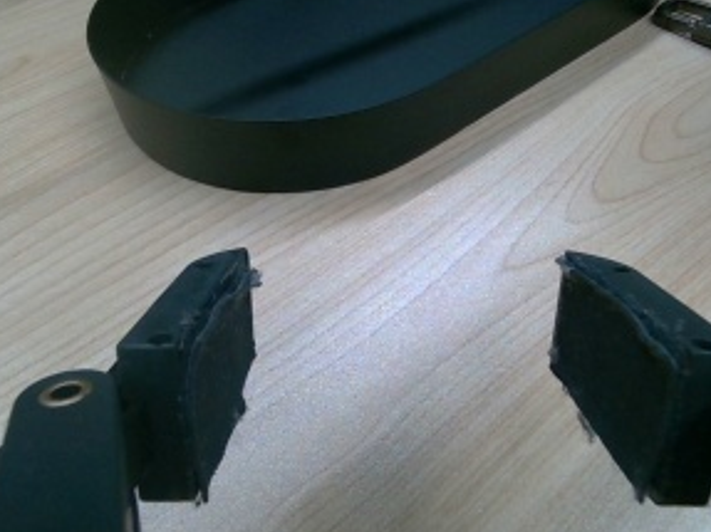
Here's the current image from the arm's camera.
Measure the spot at (452,350) to the spot at (632,407), straight line. (in inches) 2.9 inches
Looking from the camera, how much further away is the spot at (543,13) than the spot at (387,384) in inches? 4.4 inches
So how far away from us is the spot at (506,189) in this picture in inches? 7.3 inches
camera to the spot at (452,350) longer than camera to the spot at (632,407)? yes
Work out whether the spot at (402,80) or the spot at (23,317) is the more distant one. the spot at (402,80)
Any idea how far the spot at (506,189) is from the spot at (402,80) in inches? 2.8 inches
